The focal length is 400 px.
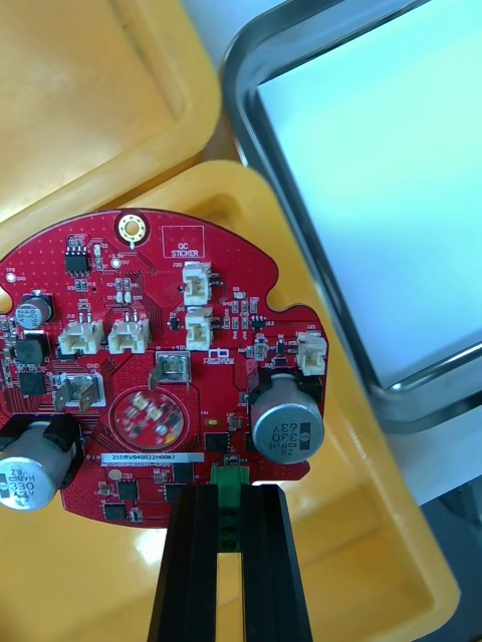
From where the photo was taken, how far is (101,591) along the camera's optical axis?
0.294 meters

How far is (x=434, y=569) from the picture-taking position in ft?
0.756

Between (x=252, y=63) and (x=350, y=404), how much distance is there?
0.185 metres

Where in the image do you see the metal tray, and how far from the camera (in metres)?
[403,407], 0.259 metres

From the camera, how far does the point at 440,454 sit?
11.53 inches

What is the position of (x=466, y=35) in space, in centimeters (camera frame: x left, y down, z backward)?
(-13.7, -16.1, -22.7)

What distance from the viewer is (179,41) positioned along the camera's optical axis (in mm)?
161

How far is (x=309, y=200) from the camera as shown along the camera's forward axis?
0.791ft

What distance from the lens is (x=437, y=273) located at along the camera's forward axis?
25.7 cm

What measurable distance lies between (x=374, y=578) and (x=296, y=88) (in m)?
0.329

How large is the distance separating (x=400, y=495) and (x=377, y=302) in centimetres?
11.6

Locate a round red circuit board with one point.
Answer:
[162,370]

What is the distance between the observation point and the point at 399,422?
0.252m

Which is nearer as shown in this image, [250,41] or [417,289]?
[250,41]

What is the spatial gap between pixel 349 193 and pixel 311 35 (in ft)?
0.287

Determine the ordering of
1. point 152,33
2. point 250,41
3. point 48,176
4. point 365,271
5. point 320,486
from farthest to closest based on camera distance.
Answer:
1. point 320,486
2. point 365,271
3. point 48,176
4. point 250,41
5. point 152,33

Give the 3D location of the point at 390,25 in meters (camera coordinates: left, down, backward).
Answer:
(-0.091, -0.164, -0.223)

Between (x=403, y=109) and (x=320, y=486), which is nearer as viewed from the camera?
(x=403, y=109)

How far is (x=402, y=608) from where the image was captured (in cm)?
25.1
